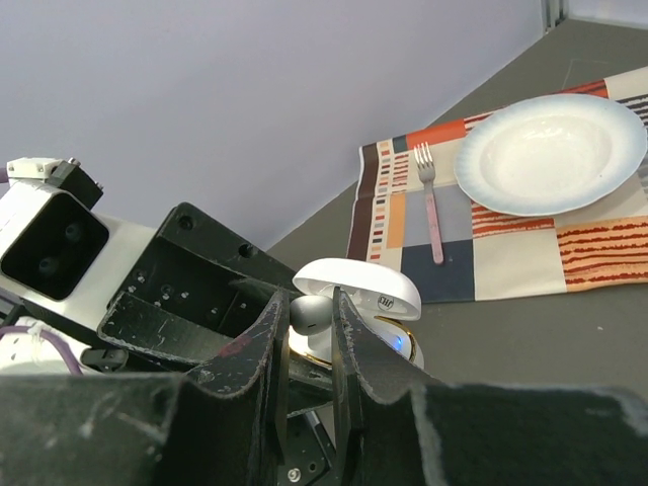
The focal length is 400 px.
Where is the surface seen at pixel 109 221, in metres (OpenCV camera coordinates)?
(-0.108, -0.013, 0.199)

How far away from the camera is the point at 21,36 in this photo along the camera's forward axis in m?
0.43

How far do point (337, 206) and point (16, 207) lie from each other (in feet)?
1.70

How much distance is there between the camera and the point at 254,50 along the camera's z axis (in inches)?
21.27

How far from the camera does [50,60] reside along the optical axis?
45.1cm

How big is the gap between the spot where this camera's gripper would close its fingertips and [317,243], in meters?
0.47

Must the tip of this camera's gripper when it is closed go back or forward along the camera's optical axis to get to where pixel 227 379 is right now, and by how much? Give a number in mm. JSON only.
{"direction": "back", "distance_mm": 76}

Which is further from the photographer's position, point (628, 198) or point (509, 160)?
point (509, 160)

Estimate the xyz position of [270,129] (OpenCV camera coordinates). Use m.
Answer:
(-0.082, -0.181, 0.611)

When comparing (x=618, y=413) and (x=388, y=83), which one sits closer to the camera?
(x=618, y=413)

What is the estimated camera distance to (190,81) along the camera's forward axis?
0.53 meters

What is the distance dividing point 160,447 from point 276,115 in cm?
61.5

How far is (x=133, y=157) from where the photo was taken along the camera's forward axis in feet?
1.79

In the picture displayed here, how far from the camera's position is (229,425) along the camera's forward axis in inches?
1.86

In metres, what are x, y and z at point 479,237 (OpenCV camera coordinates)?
(0.194, -0.011, 0.494)

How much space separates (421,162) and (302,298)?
0.51 meters

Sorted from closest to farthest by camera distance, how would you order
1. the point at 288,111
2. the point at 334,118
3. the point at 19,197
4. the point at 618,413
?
the point at 618,413, the point at 19,197, the point at 288,111, the point at 334,118

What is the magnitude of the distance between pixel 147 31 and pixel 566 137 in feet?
1.77

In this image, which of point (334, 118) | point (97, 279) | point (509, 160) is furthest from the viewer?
point (334, 118)

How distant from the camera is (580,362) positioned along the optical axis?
36.8 centimetres

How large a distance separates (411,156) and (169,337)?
1.775 feet

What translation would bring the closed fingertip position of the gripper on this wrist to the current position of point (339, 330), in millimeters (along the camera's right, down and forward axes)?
(8, 2, -45)

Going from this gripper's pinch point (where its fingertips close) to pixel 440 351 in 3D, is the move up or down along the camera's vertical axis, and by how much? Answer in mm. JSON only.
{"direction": "down", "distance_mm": 96}

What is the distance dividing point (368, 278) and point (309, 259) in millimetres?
461

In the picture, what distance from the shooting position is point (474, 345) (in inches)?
16.59

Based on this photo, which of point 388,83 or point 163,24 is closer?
point 163,24

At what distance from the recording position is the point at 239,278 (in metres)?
0.19
